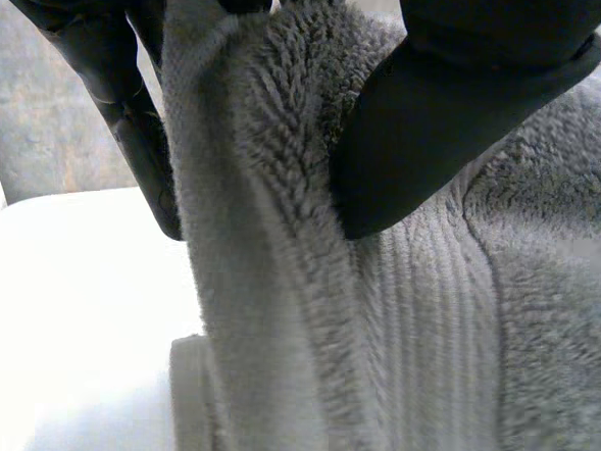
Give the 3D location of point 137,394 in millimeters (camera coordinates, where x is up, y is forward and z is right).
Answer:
(-120, 281, -116)

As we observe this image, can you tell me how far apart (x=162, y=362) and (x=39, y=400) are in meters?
0.083

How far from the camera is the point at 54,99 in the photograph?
546 millimetres

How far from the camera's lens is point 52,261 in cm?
41.6

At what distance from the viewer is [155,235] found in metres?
0.476

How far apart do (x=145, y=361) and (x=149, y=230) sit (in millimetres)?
218

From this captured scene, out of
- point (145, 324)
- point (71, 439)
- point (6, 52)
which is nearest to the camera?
point (71, 439)

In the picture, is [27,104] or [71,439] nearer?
[71,439]

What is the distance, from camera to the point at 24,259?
0.415 meters

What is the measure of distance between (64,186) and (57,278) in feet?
0.829

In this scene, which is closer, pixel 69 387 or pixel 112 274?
pixel 69 387

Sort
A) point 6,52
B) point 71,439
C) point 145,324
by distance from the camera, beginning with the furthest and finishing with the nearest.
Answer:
point 6,52
point 145,324
point 71,439

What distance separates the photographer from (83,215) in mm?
520

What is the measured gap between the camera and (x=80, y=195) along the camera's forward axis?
583 millimetres

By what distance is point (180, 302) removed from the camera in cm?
37.1

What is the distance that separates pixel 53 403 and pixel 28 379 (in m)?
0.033

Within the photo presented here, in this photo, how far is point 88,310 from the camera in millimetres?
350

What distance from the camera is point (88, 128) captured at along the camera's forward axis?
22.46 inches

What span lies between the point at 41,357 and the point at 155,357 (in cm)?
8.4

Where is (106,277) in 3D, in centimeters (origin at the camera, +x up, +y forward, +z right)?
(-5.2, 39.7, -19.4)

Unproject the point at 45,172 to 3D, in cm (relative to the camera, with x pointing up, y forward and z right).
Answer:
(7.7, 57.5, -37.1)

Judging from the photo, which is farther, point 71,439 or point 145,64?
point 145,64

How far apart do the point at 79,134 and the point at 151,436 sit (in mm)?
470
